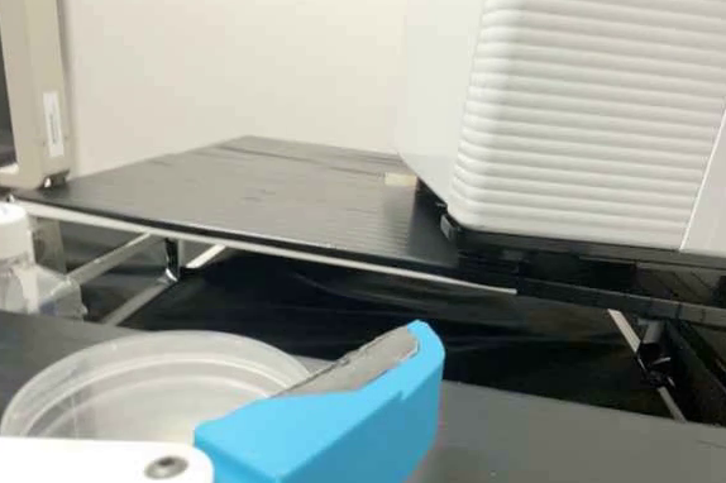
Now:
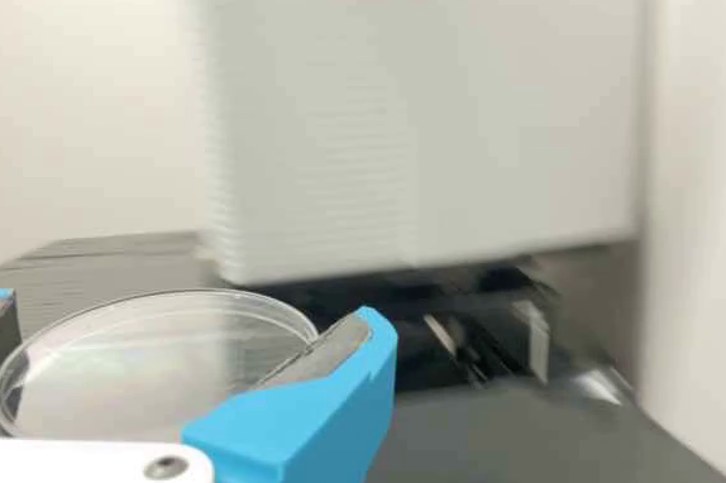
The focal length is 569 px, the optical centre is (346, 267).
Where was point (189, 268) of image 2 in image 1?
[379, 192]
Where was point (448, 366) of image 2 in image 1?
[634, 367]
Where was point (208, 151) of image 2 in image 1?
[482, 65]
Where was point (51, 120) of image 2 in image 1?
[261, 14]
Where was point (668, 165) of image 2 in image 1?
out of view
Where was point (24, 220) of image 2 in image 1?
[218, 110]
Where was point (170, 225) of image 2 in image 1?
[348, 142]
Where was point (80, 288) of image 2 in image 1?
[275, 189]
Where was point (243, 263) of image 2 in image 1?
[486, 205]
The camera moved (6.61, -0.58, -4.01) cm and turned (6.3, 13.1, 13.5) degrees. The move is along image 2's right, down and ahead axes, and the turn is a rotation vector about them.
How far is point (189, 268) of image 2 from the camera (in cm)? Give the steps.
In image 1: (379, 192)
Lens distortion: small
With the camera's turn undone = (379, 192) rotated by (-6.3, -13.1, -13.5) degrees = (238, 264)
Disparity in x = 238 - 189 = 49 px
Pixels from centre = 238 - 346 = -108 px
Depth = (focal length · move right - pixels from centre · move ahead) / disparity = (569 · 6.61 - (-108) · (-4.01)) / 49 = (3761.09 - 433.08) / 49 = 3328.01 / 49 = 67.9 cm
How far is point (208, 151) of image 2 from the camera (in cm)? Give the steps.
In image 1: (482, 65)
Lens distortion: small
With the camera's turn undone = (482, 65) rotated by (-6.3, -13.1, -13.5) degrees = (307, 126)
Disparity in x = 307 - 208 = 99 px
Pixels from centre = 307 - 346 = -39 px
Depth = (focal length · move right - pixels from centre · move ahead) / disparity = (569 · 6.61 - (-39) · (-4.01)) / 99 = (3761.09 - 156.39) / 99 = 3604.7 / 99 = 36.4 cm
